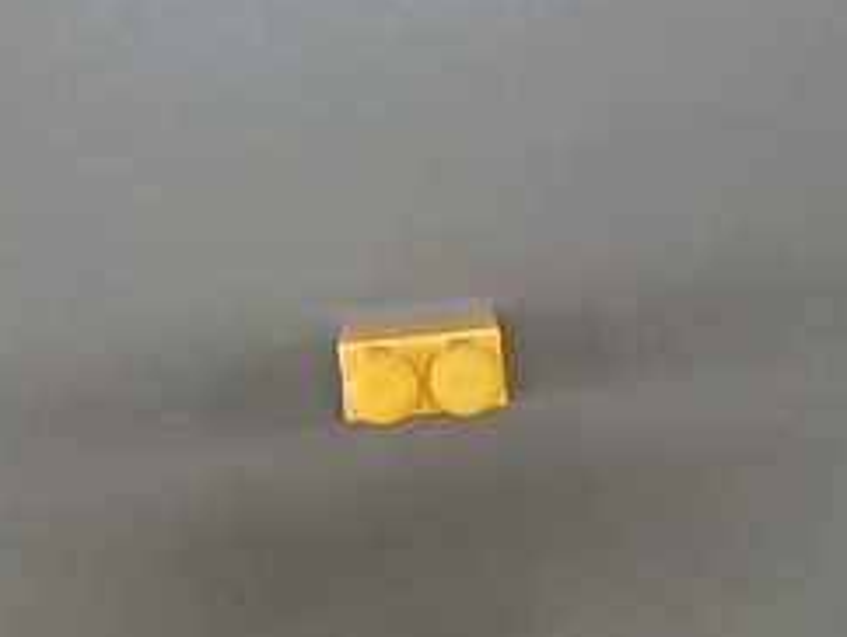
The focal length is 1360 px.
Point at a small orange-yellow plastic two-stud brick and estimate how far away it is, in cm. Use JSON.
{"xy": [407, 369], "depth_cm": 50.7}
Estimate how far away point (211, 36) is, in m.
0.546
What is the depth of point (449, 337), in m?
0.521
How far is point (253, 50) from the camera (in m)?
0.546
